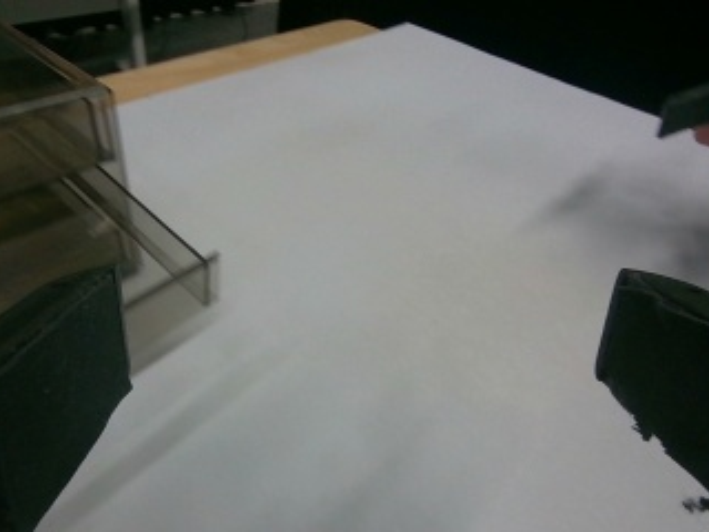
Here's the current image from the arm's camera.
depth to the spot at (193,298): 7.6 inches.
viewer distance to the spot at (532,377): 10.0 inches.
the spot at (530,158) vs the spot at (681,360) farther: The spot at (530,158).
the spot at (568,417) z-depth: 9.5 inches.
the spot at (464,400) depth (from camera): 9.4 inches.
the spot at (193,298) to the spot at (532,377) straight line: 6.9 inches.
